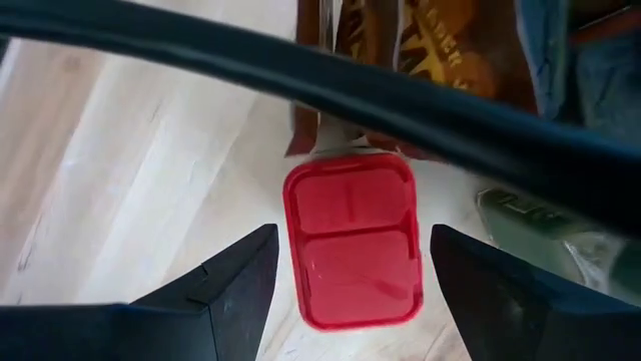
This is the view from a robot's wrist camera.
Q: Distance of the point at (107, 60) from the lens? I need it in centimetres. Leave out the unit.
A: 18.9
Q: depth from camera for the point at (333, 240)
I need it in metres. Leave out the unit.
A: 0.117
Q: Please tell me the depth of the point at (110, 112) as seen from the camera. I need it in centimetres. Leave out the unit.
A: 19.4
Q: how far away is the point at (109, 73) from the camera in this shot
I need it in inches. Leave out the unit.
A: 7.5
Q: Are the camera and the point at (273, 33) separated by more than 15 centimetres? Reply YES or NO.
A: YES.
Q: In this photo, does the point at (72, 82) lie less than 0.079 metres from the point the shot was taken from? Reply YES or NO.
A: NO.
